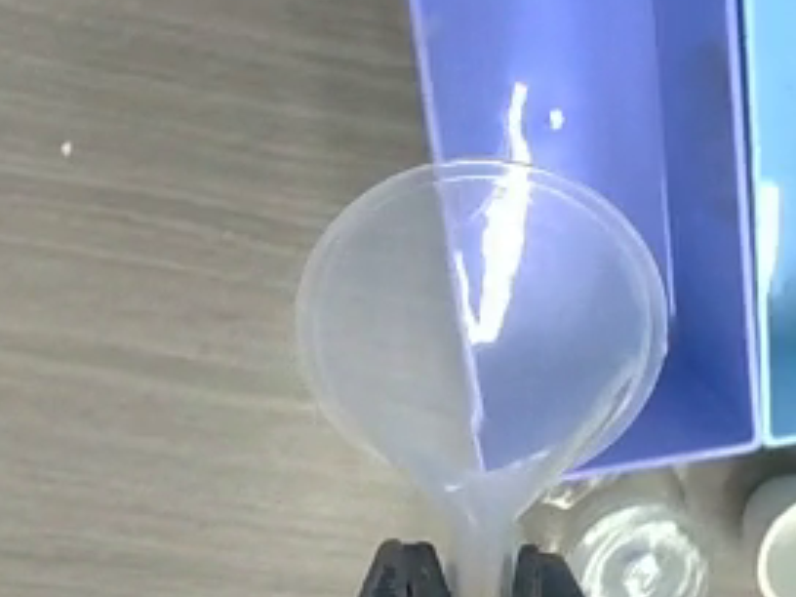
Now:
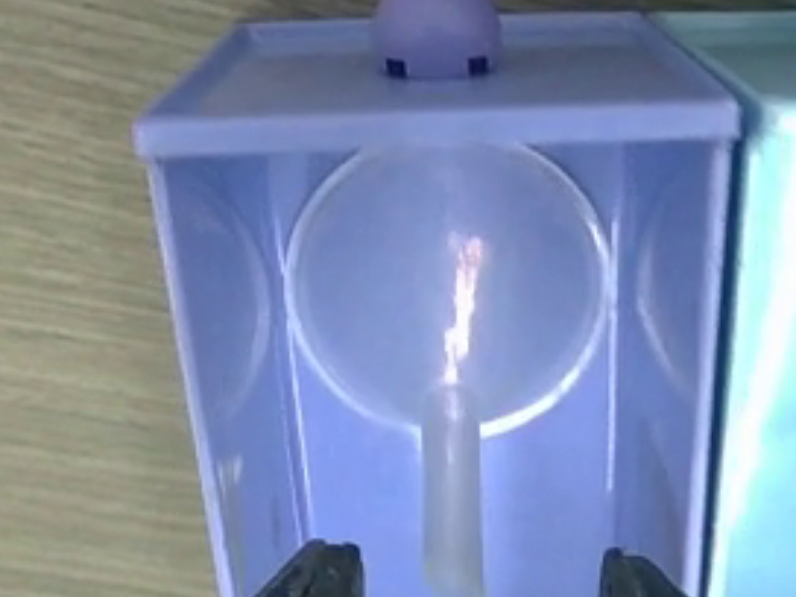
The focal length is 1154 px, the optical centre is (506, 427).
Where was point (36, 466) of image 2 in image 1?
[179, 100]
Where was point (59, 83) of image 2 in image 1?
out of view
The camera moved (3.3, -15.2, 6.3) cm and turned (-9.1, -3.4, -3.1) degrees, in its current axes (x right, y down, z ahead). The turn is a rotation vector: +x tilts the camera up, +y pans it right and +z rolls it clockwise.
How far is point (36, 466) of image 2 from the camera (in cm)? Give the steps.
Match in image 1: (179, 100)
Lens distortion: small
With the camera's turn undone = (179, 100) rotated by (9.1, 3.4, 3.1) degrees = (258, -119)
Disparity in y = -119 - 466 = -585 px
Pixels from centre = -119 - 427 = -546 px
Depth = (focal length * move down - pixels from centre * move ahead) / disparity = (1154 * (-15.2) - (-546) * 6.3) / (-585) = (-17540.8 - (-3439.8)) / (-585) = -14101 / (-585) = 24.1 cm
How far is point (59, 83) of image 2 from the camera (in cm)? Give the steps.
Match in image 1: out of view, so can't triangulate
Estimated depth ~ 20.5 cm
